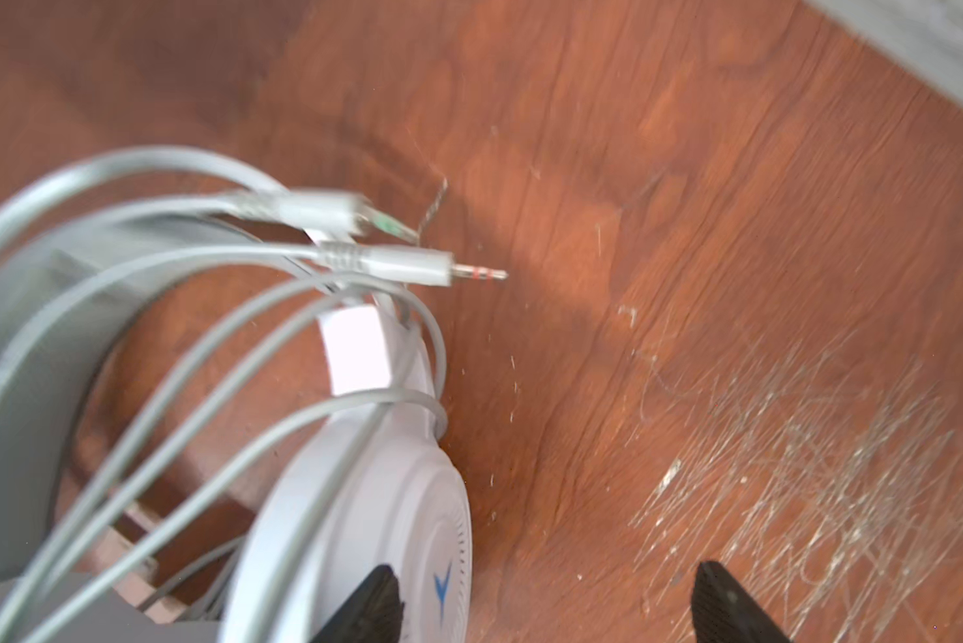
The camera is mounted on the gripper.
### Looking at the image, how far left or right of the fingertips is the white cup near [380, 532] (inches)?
left: 1.5 inches

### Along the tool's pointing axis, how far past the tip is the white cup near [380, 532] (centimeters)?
1.4 centimeters

